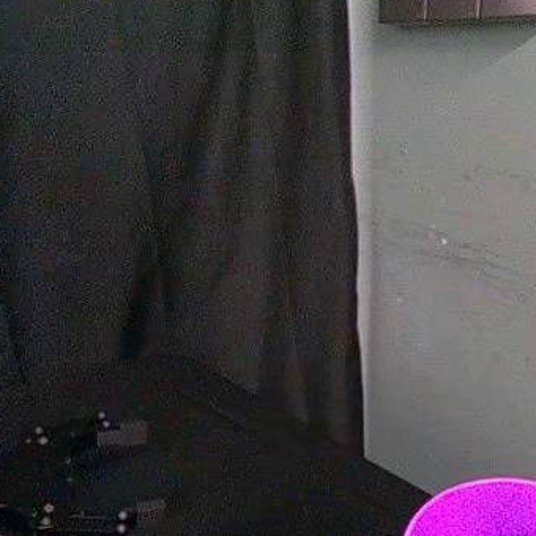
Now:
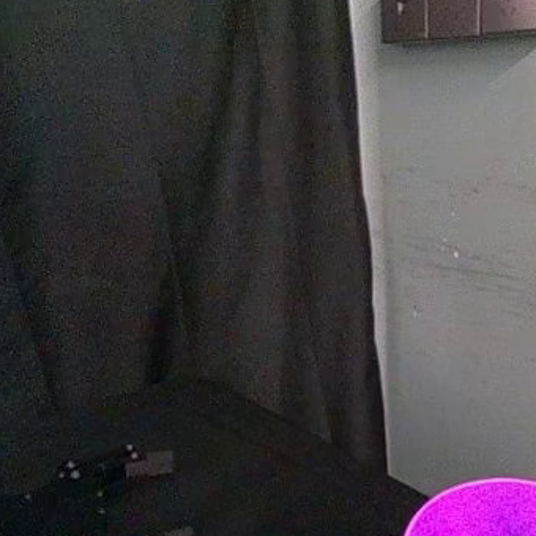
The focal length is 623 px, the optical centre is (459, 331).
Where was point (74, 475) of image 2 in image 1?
[42, 441]
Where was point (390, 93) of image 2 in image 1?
[384, 76]
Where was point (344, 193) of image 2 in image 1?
[333, 174]
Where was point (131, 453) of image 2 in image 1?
[103, 421]
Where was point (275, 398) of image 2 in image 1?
[253, 380]
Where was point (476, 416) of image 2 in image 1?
[458, 407]
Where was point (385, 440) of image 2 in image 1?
[363, 429]
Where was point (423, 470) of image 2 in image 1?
[400, 455]
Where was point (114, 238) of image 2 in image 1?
[93, 207]
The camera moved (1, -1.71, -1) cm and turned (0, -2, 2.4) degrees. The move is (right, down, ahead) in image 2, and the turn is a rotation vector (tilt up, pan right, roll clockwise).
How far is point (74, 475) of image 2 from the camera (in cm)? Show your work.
In image 1: (42, 441)
Lens distortion: too large to triangulate
Depth ≈ 44.5 cm
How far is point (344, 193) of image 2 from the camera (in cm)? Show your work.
In image 1: (333, 174)
Lens distortion: small
Corrected for the turn = (333, 174) rotated by (0, 2, -2.4) degrees = (349, 180)
Disparity in y = 180 − 193 = -13 px
Pixels from centre = 180 − 331 = -151 px
Depth = (focal length × move down − pixels from centre × move ahead) ÷ disparity = (623 × (-1.71) − (-151) × (-1)) ÷ (-13) = (-1065.33 − 151) ÷ (-13) = -1216.33 ÷ (-13) = 93.6 cm
